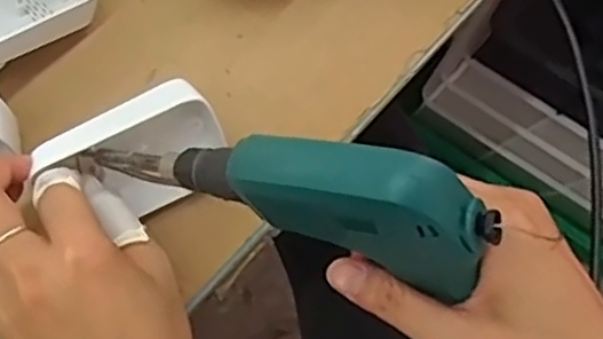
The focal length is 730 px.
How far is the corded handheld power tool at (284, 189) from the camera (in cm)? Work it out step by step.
Edge pixels: (87, 151), (468, 299)
Real size across the line of sight ≈ 17.1 cm
Apparent size = √((468 − 87)² + (299 − 151)²) = 409 px
Depth = focal length × real size / apparent size = 730 × 17.1 / 409 = 30.5 cm
